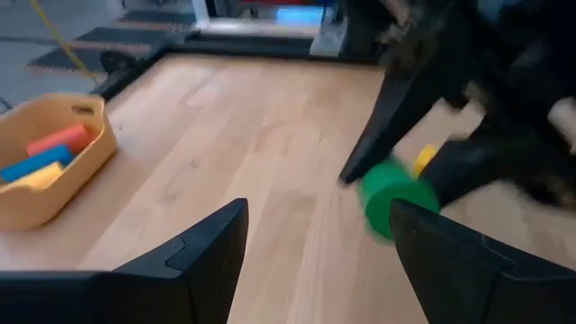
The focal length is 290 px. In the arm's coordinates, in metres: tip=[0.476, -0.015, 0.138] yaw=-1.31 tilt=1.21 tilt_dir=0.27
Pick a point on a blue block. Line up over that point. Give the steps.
Blue block: pixel (58, 154)
Where the gripper would land: below the image
Error right in the image ≈ -0.265 m
Error up in the image ≈ 0.172 m
Image right, in the arm's axes = (cos(yaw), sin(yaw)) = (cos(-1.31), sin(-1.31)) = (0.258, -0.966)
Image up, in the arm's axes = (-sin(yaw), cos(yaw)) = (0.966, 0.258)
Move = error right × image right + error up × image up = -0.265 × (0.258, -0.966) + 0.172 × (0.966, 0.258) = (0.098, 0.300) m
Goal = tip + move = (0.476, -0.015) + (0.098, 0.300) = (0.574, 0.285) m
Length of the move = √(0.098² + 0.300²) = 0.316 m
Lined up to begin with (within 0.02 m)? 0.316 ≥ 0.02, so no
